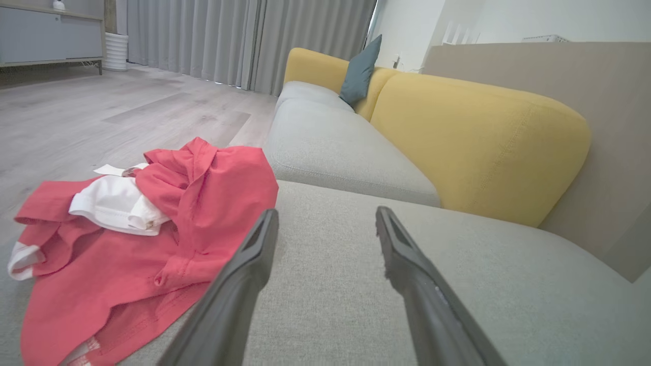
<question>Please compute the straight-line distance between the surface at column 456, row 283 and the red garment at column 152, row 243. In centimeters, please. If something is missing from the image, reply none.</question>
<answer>36.3 cm.</answer>
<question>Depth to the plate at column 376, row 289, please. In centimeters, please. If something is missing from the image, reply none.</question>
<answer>none</answer>
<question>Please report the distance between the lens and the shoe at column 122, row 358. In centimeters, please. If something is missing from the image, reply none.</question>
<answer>none</answer>
